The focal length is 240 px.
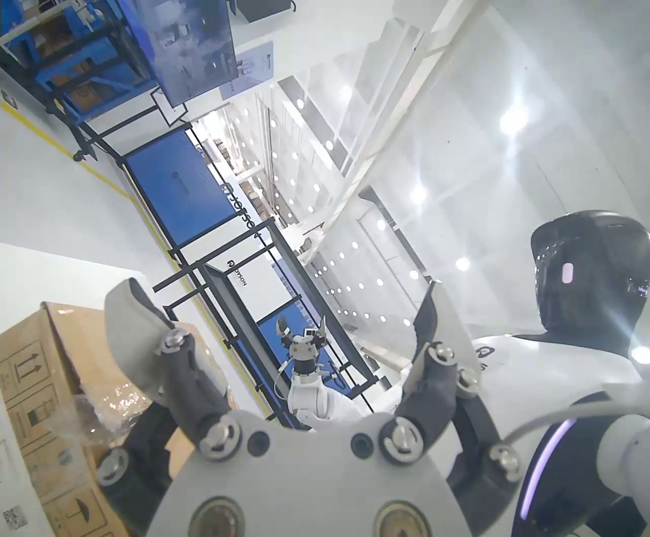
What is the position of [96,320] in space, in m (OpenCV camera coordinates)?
(-0.222, 0.049, 0.240)

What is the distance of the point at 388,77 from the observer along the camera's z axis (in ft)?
13.288

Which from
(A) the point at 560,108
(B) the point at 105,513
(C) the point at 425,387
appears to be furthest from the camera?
(A) the point at 560,108

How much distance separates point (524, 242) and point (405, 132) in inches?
125.46

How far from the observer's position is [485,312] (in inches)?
201.32

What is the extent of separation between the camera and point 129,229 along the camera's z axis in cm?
230.7

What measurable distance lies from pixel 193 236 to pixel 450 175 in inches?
193.32

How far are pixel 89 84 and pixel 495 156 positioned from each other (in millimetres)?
5747

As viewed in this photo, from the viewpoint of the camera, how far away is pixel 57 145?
180.3cm

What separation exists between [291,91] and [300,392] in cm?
579.9

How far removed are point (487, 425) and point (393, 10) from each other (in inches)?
200.17

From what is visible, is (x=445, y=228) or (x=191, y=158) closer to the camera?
(x=191, y=158)

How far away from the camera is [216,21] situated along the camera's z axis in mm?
1788

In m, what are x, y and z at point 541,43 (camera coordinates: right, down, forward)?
(3.177, -3.157, 2.890)

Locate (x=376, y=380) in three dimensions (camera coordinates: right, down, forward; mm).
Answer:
(250, 411, 925)

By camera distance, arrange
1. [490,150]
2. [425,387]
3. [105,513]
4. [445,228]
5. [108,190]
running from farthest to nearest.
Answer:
[445,228] > [490,150] > [108,190] > [105,513] > [425,387]

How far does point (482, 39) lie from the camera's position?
3369 mm

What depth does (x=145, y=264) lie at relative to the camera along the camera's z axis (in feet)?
7.354

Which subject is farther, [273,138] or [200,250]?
[273,138]

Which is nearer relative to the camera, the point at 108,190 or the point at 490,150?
the point at 108,190

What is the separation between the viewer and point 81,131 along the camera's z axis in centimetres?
222.1

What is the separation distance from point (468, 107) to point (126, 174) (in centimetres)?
550.7

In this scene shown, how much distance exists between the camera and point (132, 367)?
0.074m
